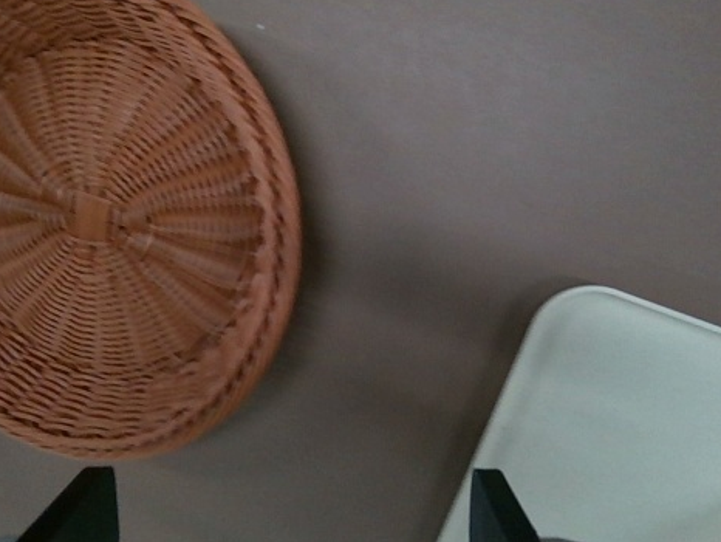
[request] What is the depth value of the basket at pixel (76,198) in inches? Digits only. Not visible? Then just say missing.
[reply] 15.0
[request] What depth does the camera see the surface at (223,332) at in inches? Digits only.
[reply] 14.8
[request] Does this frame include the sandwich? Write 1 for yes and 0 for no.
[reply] 0
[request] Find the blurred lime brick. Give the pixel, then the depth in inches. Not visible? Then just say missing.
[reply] missing
